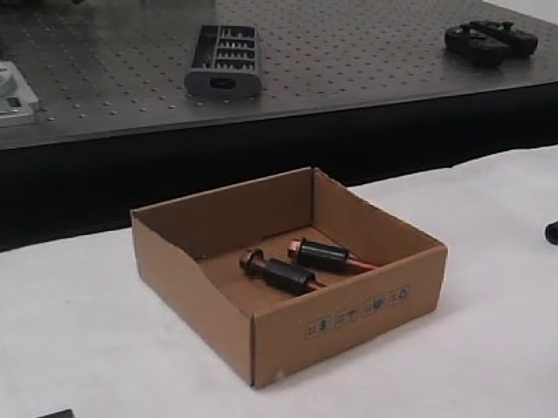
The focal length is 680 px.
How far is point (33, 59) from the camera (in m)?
0.663
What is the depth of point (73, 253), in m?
0.481
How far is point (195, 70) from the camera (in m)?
0.607
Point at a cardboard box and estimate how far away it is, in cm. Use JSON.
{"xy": [271, 333], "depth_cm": 37.2}
